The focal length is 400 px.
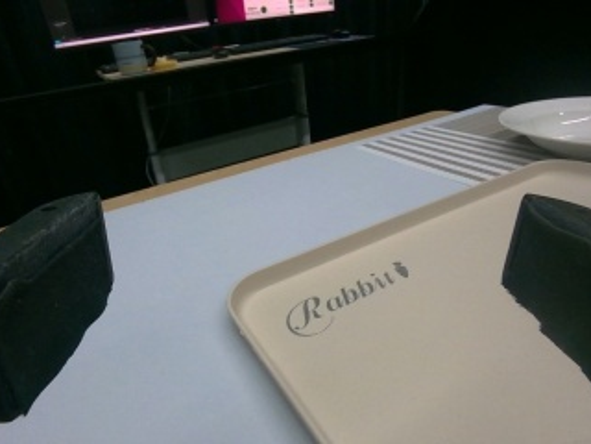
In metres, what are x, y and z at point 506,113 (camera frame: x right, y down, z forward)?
(0.273, -0.140, 0.528)

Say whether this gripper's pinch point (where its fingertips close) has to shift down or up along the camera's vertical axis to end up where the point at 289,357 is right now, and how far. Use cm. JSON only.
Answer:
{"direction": "down", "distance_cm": 7.7}

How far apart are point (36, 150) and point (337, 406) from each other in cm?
179.5

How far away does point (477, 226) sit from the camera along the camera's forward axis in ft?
1.121

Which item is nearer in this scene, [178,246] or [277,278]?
[277,278]

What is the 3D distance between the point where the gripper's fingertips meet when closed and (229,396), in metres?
0.145

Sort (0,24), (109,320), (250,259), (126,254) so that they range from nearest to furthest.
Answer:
1. (109,320)
2. (250,259)
3. (126,254)
4. (0,24)

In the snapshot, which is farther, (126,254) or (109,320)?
(126,254)

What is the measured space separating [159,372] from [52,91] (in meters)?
1.059

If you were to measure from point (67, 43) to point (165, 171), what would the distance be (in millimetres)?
591

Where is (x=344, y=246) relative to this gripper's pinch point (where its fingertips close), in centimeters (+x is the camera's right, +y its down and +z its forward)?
(3.3, 1.8, 21.1)

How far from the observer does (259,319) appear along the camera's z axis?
26.6 cm

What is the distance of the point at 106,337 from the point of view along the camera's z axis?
268mm

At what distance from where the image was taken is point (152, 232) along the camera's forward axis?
16.09 inches

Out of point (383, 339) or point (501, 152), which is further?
point (501, 152)

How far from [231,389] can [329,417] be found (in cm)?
5.7

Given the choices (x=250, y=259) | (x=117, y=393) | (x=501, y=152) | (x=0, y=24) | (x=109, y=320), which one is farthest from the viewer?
(x=0, y=24)

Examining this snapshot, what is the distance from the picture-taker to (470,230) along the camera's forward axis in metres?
0.339

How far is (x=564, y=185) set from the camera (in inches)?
15.61

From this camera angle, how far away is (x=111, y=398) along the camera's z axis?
220 millimetres

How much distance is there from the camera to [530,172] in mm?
418

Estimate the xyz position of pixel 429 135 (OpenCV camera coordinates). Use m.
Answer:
(0.192, -0.124, 0.585)

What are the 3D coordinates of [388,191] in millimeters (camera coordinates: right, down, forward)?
(99, -33, 433)

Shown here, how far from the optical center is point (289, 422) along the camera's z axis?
0.199 metres

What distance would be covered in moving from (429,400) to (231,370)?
0.108m

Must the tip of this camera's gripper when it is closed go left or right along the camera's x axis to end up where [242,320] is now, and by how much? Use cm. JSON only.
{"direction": "left", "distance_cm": 4.0}

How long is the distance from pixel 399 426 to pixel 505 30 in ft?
3.983
